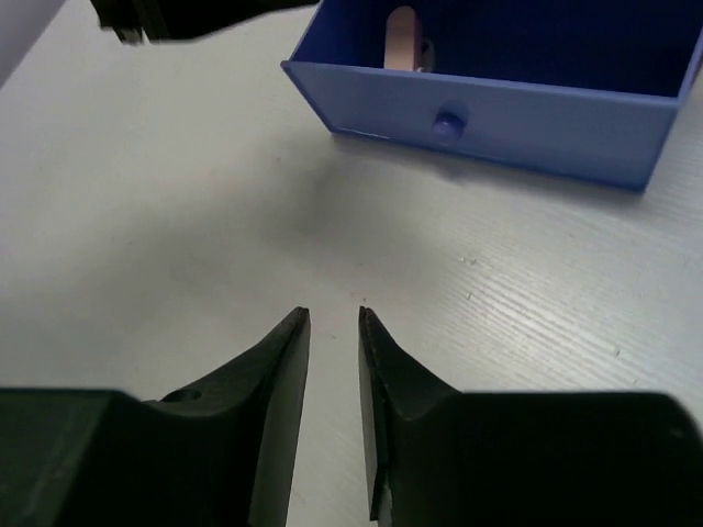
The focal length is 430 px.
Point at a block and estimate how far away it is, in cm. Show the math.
Position in the image: (403, 40)
Endpoints: (386, 37), (421, 39)
Apparent size = √((421 − 386)² + (39 − 37)²) = 35 px
Actual size ≈ 2.4 cm
Depth = focal length × actual size / apparent size = 430 × 2.4 / 35 = 29.5 cm
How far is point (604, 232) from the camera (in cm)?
24.2
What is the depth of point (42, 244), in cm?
46.2
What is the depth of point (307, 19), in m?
0.41
